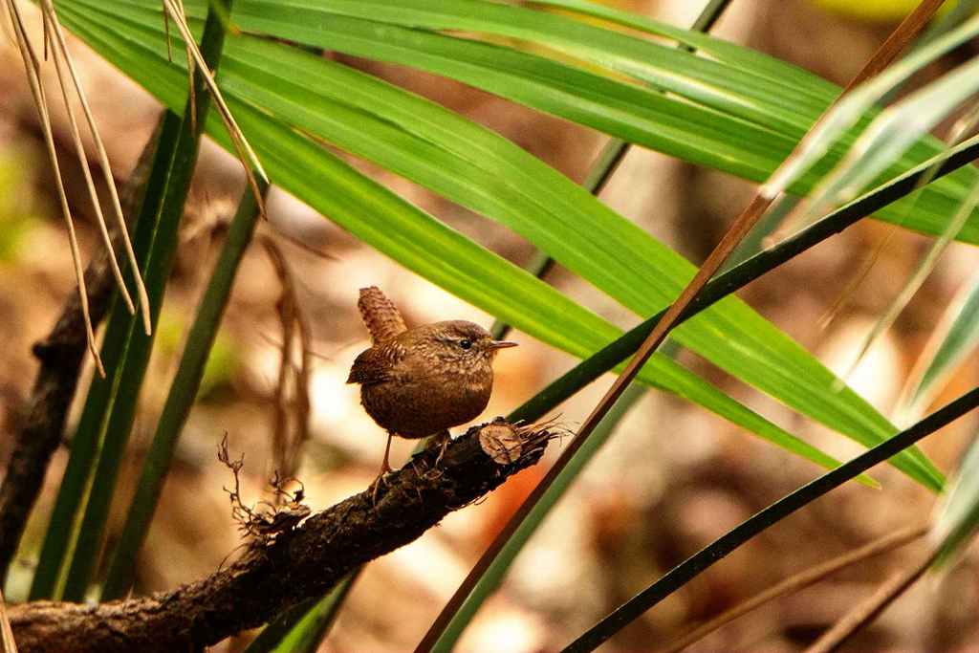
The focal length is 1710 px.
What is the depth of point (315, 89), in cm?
72.2
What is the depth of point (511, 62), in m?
0.724
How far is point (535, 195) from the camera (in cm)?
72.8
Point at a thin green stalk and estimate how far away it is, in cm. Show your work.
Location: (181, 396)
Edge pixels: (111, 598), (260, 181)
Size in the image = √((260 - 111)² + (598 - 181)²) = 443 px
True size ≈ 20.9 cm
Depth = focal length · true size / size in the image = 1710 · 20.9 / 443 = 80.7 cm
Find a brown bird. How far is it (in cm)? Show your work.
Location: (421, 372)
Edge pixels: (370, 349), (488, 402)
Size in the image = √((488 - 370)² + (402 - 349)²) = 129 px
True size ≈ 6.5 cm
Depth = focal length · true size / size in the image = 1710 · 6.5 / 129 = 86.2 cm
